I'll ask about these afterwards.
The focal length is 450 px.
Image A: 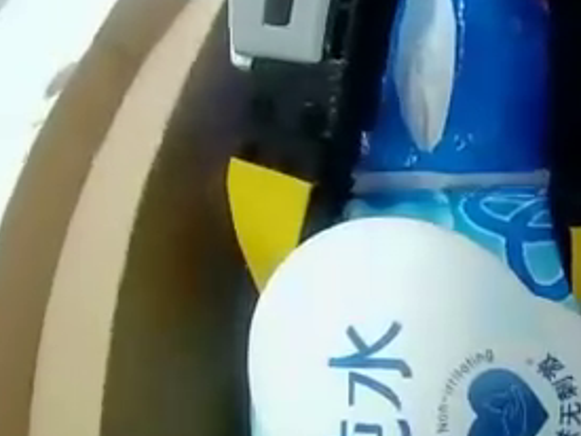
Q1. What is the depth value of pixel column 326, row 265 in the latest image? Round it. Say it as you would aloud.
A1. nine centimetres

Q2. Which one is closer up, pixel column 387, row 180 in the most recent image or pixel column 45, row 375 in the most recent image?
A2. pixel column 387, row 180 in the most recent image

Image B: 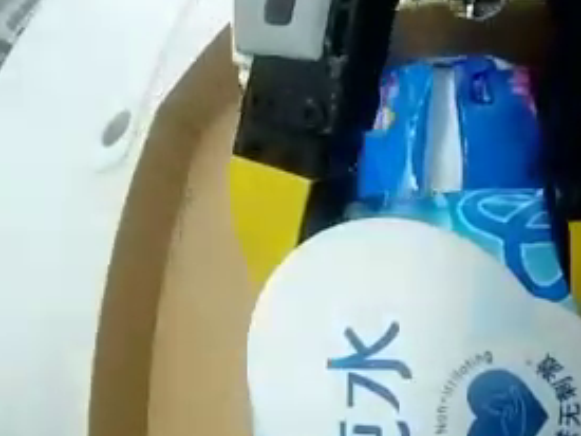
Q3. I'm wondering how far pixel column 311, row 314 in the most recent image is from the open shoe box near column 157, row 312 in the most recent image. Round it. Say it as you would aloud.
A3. twenty-two centimetres

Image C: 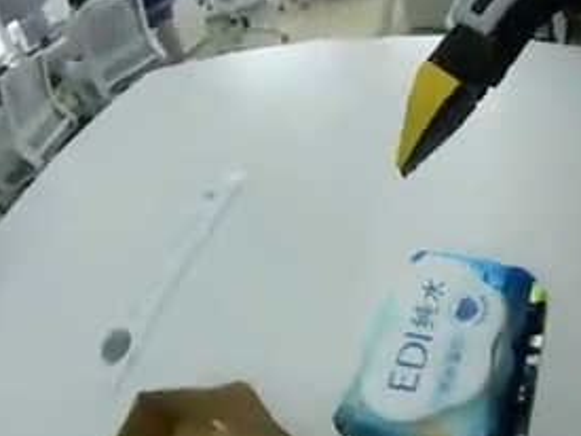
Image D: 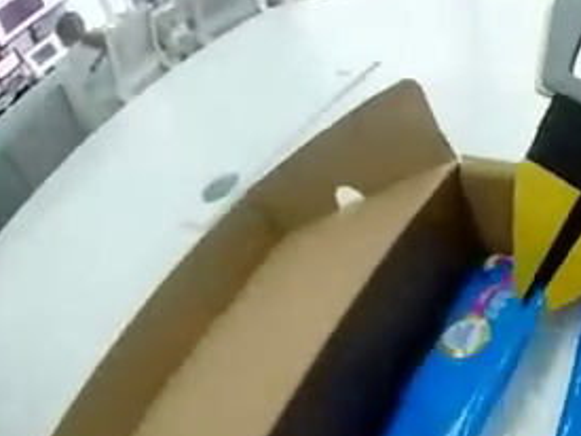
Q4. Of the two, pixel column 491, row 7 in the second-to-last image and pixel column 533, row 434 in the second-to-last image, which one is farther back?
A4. pixel column 533, row 434 in the second-to-last image

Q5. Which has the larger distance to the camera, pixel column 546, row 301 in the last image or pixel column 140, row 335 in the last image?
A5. pixel column 140, row 335 in the last image

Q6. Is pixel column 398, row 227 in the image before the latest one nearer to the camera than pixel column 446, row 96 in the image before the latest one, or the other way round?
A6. pixel column 446, row 96 in the image before the latest one

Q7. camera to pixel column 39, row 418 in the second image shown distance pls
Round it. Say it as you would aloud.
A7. thirty-four centimetres

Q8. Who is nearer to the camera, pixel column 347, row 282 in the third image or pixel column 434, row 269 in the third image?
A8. pixel column 434, row 269 in the third image

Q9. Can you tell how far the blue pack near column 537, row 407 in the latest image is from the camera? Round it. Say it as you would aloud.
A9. eleven centimetres

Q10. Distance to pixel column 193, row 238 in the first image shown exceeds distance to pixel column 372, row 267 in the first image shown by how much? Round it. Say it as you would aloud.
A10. two centimetres

